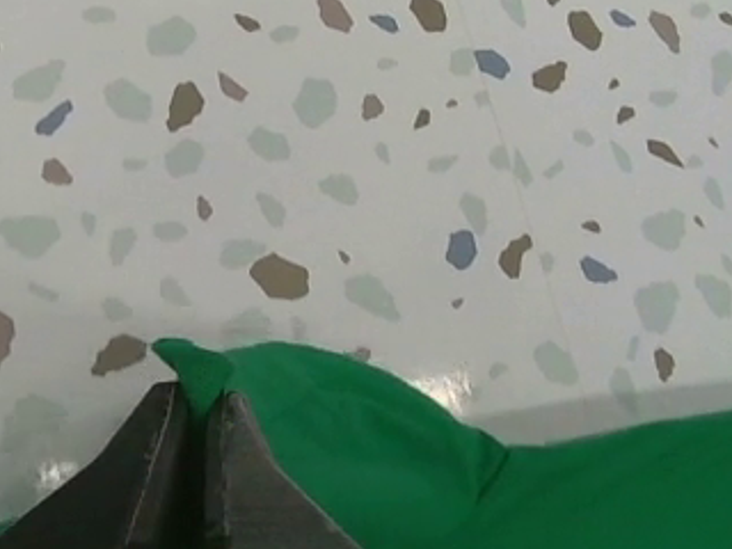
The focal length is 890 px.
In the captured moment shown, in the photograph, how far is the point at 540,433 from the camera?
0.328 metres

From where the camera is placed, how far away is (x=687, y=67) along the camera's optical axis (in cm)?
40.0

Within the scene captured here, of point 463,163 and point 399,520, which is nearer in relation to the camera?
point 399,520

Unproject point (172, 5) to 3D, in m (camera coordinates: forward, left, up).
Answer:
(0.321, 0.071, 0.099)

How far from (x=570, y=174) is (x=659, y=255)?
0.047m

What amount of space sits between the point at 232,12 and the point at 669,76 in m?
0.190

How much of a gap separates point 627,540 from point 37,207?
8.87 inches

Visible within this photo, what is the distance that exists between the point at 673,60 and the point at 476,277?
14.4 centimetres

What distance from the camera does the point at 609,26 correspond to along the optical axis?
15.37 inches

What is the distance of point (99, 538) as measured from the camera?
83mm

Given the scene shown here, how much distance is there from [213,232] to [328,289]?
0.045m

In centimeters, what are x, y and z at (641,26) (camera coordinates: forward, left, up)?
(39.7, -11.6, 10.6)

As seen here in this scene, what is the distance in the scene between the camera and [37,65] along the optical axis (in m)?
0.296

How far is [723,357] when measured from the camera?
36.5cm

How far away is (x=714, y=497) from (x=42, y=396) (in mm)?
232

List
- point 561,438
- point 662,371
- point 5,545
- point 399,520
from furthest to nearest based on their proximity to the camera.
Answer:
point 662,371 → point 561,438 → point 399,520 → point 5,545

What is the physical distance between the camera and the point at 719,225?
15.03 inches

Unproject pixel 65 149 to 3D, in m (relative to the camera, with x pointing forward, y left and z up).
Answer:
(0.292, 0.102, 0.042)

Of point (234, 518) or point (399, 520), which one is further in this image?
point (399, 520)

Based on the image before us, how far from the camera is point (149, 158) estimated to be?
11.90 inches

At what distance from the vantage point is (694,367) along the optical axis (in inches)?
14.13

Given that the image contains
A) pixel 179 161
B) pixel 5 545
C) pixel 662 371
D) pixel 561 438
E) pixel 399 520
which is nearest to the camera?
pixel 5 545
